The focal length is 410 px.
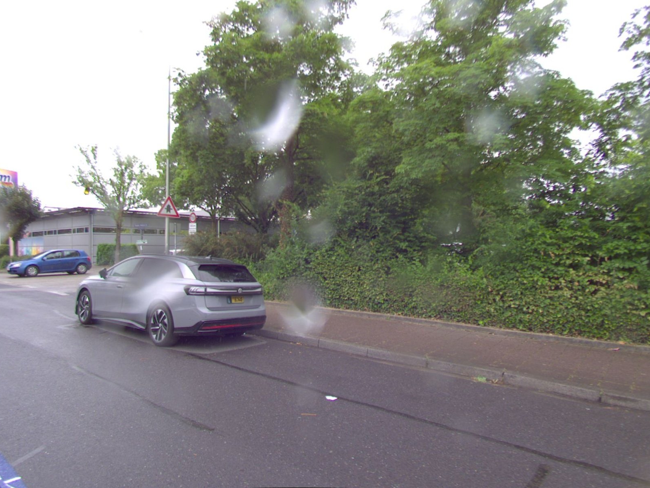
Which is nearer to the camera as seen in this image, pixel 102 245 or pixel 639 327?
pixel 639 327

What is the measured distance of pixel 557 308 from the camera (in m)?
7.03

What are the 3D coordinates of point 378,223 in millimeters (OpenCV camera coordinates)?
(1222, -467, 9492)

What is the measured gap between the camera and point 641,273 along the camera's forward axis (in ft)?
22.4

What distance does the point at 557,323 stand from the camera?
703 cm

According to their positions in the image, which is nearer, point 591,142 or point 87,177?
point 591,142

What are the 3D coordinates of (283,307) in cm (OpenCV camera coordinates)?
(-110, 163, 1063)

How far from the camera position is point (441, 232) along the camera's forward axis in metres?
9.24

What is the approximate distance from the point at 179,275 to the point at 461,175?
7.22 metres

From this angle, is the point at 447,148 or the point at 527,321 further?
the point at 447,148

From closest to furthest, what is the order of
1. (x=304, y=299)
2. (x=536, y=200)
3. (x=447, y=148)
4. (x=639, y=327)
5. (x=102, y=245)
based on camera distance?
(x=639, y=327), (x=536, y=200), (x=447, y=148), (x=304, y=299), (x=102, y=245)

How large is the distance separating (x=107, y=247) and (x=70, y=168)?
22.1 ft

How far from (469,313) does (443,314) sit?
548 millimetres

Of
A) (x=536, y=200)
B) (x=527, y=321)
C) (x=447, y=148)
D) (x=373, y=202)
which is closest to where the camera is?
(x=527, y=321)

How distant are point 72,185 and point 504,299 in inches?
1166

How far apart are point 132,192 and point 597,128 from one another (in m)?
28.8

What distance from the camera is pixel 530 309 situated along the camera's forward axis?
7.29 meters

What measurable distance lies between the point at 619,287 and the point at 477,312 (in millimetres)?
2167

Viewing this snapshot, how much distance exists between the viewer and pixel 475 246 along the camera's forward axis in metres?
9.34

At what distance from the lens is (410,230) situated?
380 inches

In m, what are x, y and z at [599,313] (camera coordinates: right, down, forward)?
(4.64, 1.14, 7.17)

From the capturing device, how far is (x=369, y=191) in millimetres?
9748

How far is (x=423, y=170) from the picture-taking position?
27.0 feet
